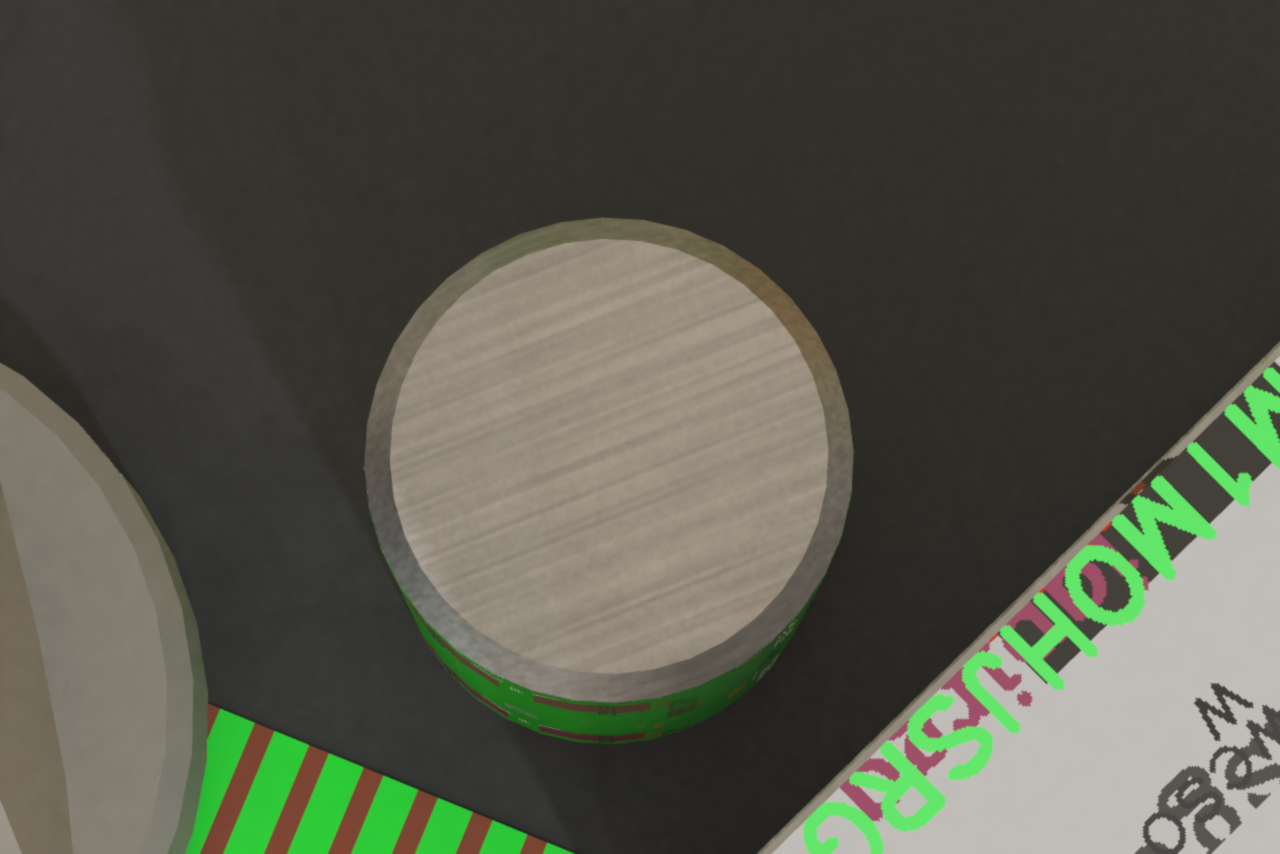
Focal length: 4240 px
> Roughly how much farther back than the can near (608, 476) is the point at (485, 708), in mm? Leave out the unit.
105
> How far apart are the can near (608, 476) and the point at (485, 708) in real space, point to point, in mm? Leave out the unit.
115
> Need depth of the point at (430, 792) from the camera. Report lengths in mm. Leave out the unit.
740
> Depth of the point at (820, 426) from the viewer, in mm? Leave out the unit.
639
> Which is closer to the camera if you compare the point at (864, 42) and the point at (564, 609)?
point at (564, 609)
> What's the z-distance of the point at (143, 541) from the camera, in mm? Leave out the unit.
712
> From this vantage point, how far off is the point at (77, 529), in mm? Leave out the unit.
710
